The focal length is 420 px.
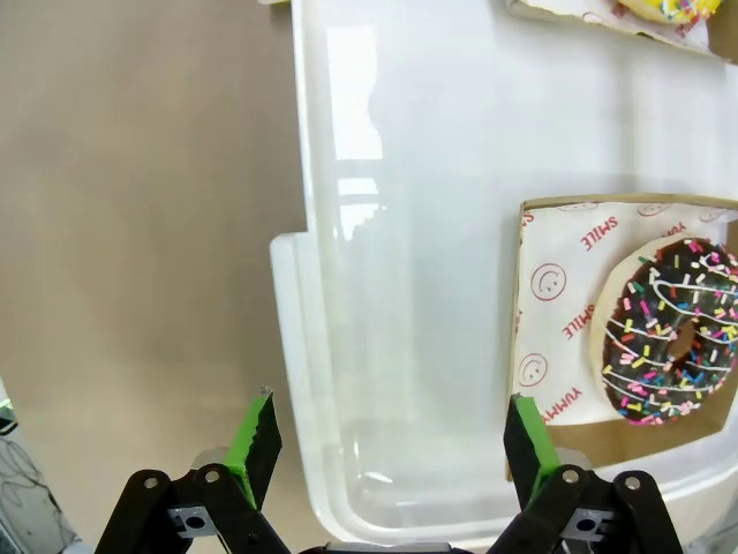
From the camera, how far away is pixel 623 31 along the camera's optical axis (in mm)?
132

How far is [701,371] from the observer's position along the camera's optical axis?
15.4cm

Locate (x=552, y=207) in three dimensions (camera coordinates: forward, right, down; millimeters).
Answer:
(164, 78, -34)

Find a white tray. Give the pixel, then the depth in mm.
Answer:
[403, 287], 184 mm

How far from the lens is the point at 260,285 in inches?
7.63

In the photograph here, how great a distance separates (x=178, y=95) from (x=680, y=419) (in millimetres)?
313

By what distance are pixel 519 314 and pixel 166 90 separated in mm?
199

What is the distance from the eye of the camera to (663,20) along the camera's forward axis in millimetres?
125

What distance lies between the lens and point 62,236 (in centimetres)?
19.3

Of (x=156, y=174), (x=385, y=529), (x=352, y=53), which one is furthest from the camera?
(x=385, y=529)

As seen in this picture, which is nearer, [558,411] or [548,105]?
[548,105]

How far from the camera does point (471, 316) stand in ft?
0.61

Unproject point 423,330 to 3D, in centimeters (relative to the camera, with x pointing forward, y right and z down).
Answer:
(18.8, 2.4, 2.0)

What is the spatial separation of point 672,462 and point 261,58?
0.33 metres

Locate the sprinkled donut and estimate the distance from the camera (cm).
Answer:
(670, 335), 14.5 cm

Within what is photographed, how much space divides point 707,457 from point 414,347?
0.23 m

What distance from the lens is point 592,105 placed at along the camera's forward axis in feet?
0.52

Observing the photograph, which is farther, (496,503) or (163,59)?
(496,503)

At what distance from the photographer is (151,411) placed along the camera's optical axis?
218mm
